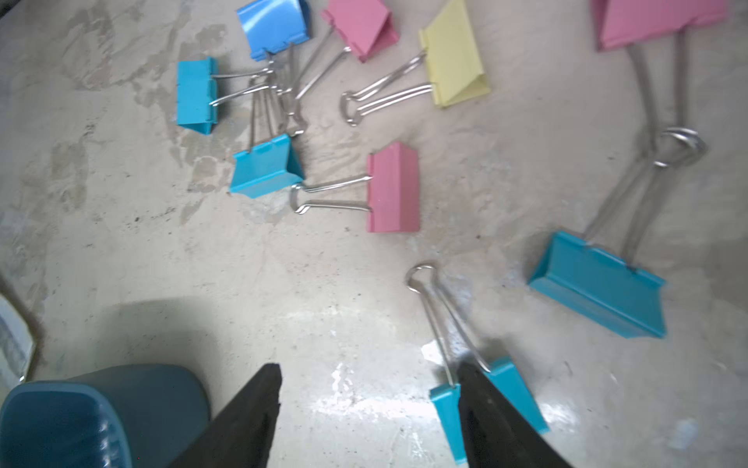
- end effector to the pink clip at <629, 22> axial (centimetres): 10.7
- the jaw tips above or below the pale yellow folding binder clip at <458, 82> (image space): below
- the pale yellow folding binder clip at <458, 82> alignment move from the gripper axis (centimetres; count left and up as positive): -5.2, 9.2
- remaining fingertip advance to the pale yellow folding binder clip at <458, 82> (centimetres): 11.6
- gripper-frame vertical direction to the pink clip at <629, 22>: up
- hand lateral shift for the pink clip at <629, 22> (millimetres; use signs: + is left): -135
